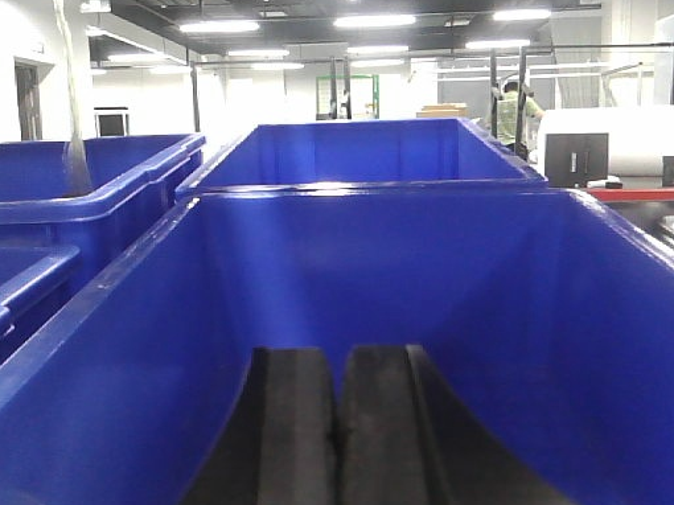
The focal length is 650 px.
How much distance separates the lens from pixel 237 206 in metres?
0.572

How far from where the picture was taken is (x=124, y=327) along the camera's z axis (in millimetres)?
387

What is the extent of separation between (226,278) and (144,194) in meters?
0.102

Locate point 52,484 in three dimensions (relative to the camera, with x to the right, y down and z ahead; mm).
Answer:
(-125, 102, 298)

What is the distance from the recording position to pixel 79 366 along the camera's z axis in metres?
0.328

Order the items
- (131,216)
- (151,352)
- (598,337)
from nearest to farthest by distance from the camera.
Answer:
(151,352)
(598,337)
(131,216)

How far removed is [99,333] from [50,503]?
87 mm

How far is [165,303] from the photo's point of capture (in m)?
0.464

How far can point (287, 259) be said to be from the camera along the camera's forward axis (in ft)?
1.917

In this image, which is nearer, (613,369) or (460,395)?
(613,369)

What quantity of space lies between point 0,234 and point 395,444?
18.07 inches

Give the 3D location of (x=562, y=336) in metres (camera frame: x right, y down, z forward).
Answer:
(0.190, 0.071, 0.564)

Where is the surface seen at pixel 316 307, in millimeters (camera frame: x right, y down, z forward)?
(-18, 49, 596)

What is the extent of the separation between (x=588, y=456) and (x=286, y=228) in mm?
295

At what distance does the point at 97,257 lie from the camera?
0.486m

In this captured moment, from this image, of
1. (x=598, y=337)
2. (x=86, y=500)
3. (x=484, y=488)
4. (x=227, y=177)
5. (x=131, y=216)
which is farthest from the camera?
(x=227, y=177)

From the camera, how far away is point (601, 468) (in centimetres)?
47.1

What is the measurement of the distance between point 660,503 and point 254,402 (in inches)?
14.68

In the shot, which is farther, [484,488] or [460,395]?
[460,395]

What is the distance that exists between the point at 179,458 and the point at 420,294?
9.53 inches

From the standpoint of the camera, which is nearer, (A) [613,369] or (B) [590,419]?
(A) [613,369]

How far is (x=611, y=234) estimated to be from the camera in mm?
464

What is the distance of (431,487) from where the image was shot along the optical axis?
80 millimetres
